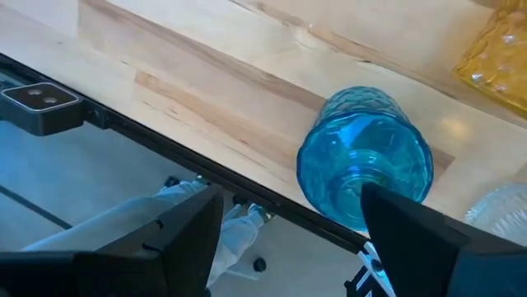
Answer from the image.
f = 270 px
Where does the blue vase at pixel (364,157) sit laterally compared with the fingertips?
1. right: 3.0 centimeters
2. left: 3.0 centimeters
1. right: 3.0 centimeters
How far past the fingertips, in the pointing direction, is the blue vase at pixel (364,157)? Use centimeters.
0.9 centimeters
